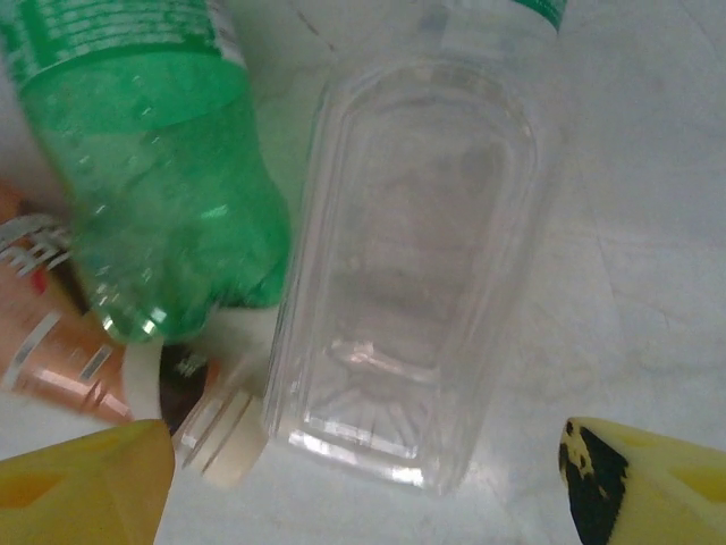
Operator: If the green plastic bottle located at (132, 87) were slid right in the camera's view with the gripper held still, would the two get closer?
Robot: yes
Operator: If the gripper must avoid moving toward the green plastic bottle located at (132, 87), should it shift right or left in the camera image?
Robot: right
